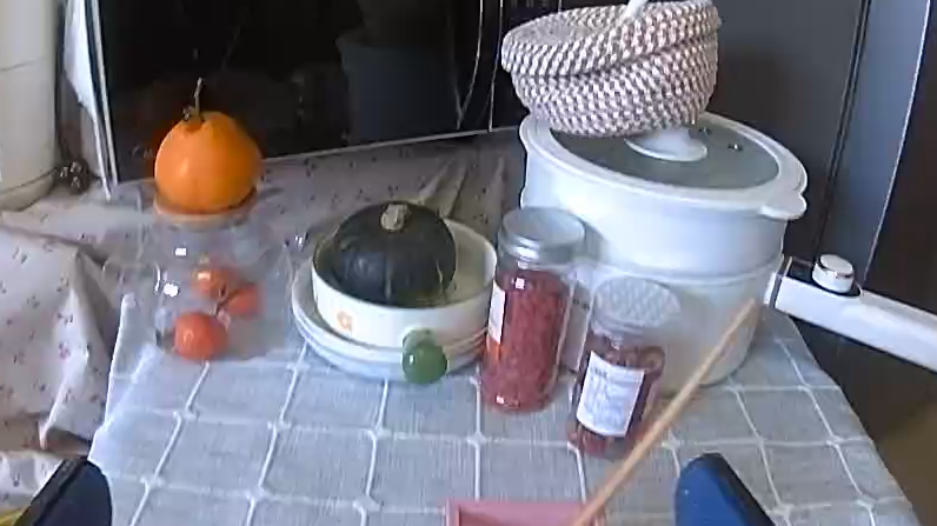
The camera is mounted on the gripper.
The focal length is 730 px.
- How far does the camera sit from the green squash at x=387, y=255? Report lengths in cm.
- Looks like 56.0 cm.
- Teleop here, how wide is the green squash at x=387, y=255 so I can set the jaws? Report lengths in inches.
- Maybe 4.1 in.
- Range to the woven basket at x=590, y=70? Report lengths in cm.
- 49.4 cm, roughly.
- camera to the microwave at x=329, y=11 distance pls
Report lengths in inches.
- Close to 24.0 in.
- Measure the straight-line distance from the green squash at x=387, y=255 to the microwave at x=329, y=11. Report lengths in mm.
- 229 mm or so.
